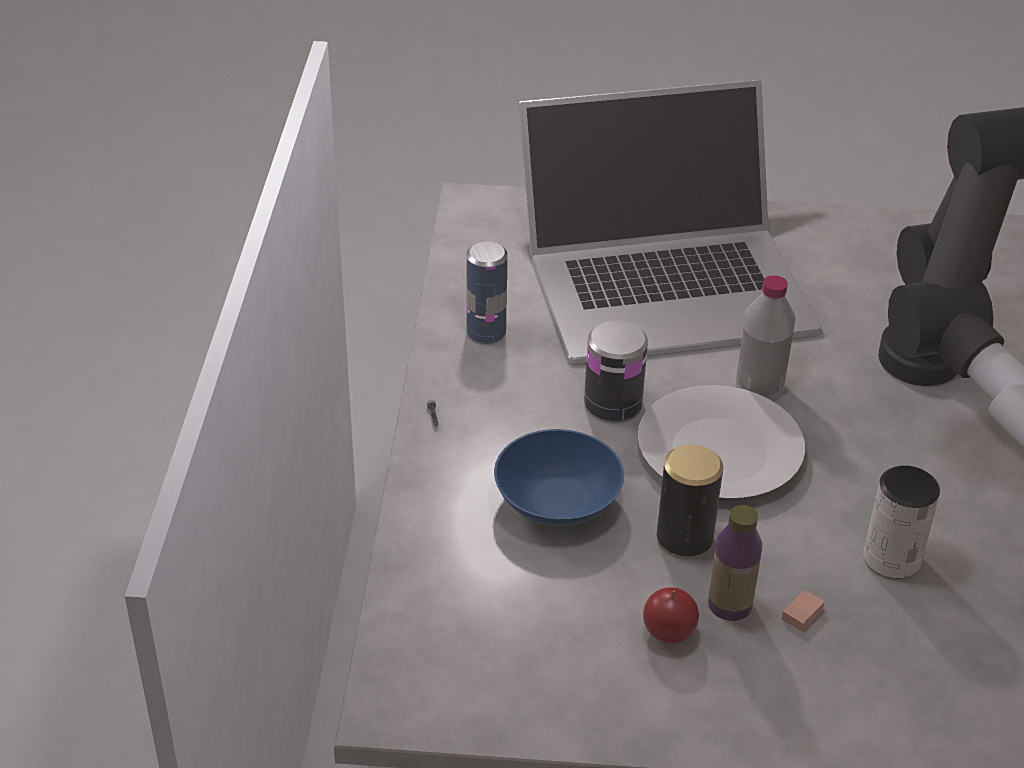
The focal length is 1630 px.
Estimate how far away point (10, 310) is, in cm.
333.9
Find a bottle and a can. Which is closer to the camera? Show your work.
Bottle: pixel (766, 341), depth ~ 201.5 cm
Can: pixel (689, 500), depth ~ 181.1 cm
Compare the depths: 181.1 < 201.5
Answer: can
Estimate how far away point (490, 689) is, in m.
1.724
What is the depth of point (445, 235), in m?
2.349
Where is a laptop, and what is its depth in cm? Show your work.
Location: (653, 214)
Edge pixels: (529, 235), (766, 207)
Span in pixels = sqrt((766 - 529)**2 + (235 - 207)**2) = 239 px
True span ~ 34.9 cm
Distance from the camera = focal length * true span / span in pixels = 1630 * 34.9 / 239 = 238.0 cm
